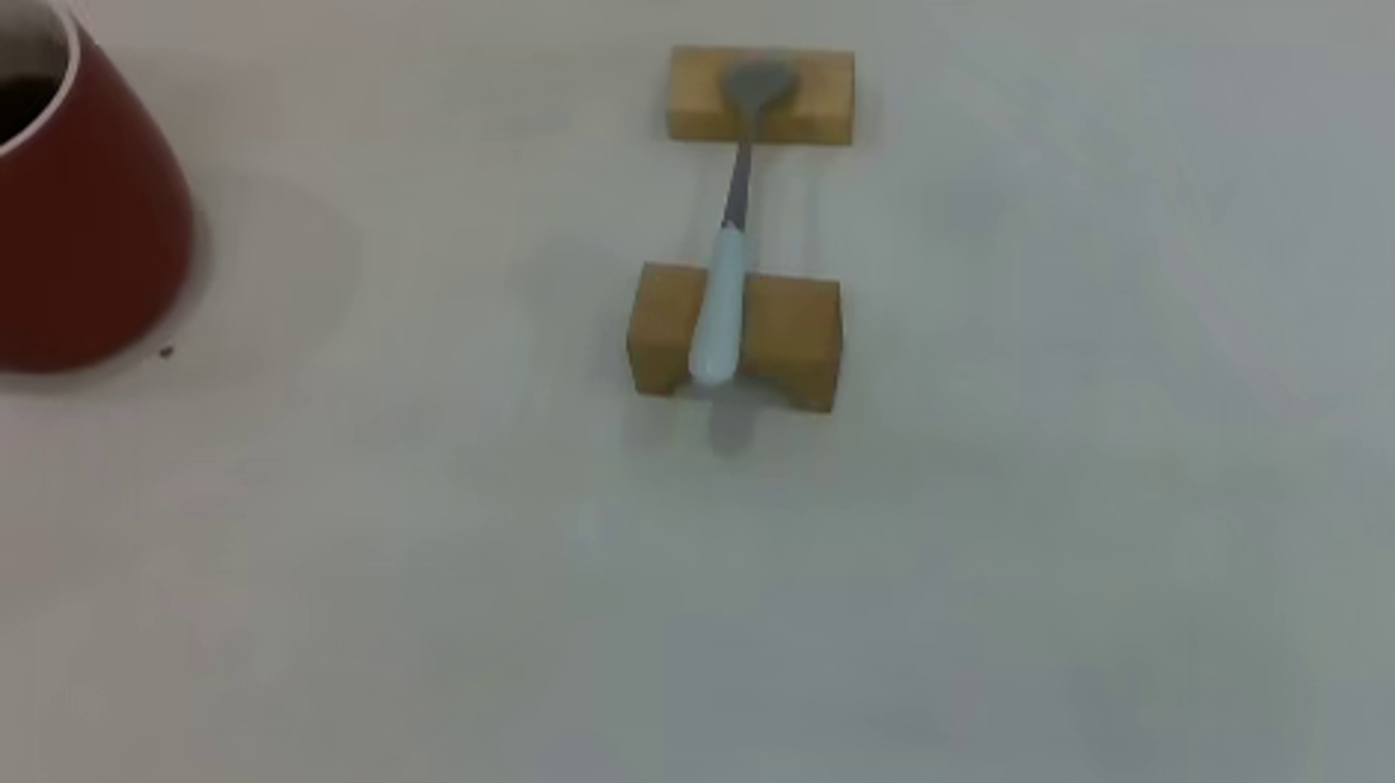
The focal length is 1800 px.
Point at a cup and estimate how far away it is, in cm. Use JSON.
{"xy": [96, 203], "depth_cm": 50.6}
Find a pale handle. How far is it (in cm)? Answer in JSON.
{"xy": [722, 312], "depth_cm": 50.2}
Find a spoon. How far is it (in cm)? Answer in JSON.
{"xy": [755, 84], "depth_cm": 56.9}
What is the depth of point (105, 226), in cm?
51.2
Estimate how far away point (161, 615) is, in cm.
50.0
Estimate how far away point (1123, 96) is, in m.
0.591
